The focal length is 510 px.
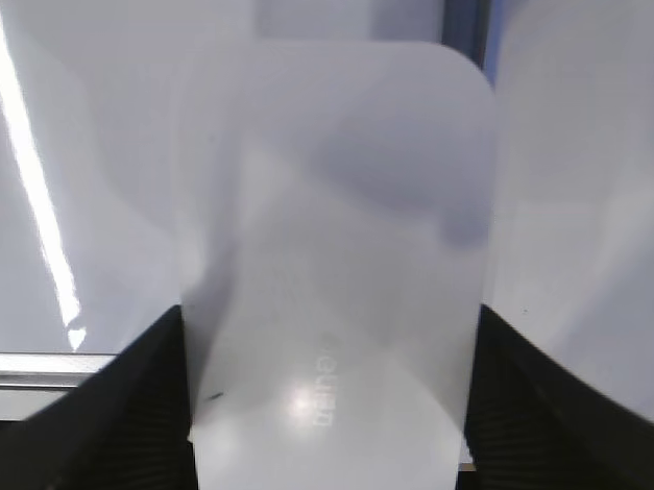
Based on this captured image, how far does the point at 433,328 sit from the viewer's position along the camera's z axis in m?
0.109

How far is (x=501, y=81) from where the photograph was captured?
6.88 inches

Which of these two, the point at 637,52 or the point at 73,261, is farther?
the point at 73,261

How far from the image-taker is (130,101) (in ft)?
0.584

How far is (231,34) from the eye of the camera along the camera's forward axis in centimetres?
16.5

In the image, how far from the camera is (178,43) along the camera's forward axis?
0.167 m

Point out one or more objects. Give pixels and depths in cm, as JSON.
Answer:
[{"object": "eraser", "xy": [334, 277], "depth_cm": 10.6}]

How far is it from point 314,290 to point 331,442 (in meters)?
0.039

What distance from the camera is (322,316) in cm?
10.9

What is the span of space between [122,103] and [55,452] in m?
0.140

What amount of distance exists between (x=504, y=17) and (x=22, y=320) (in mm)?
227

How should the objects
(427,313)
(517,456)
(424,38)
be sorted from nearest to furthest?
1. (517,456)
2. (427,313)
3. (424,38)

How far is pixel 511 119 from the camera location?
0.181m

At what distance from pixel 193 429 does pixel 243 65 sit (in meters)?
0.082

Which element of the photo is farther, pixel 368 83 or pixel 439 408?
pixel 439 408

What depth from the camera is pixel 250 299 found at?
4.27 inches

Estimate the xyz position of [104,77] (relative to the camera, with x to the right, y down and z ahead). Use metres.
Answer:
(-0.076, -0.057, 0.174)

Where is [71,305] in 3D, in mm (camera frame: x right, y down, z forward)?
(-109, 26, 223)
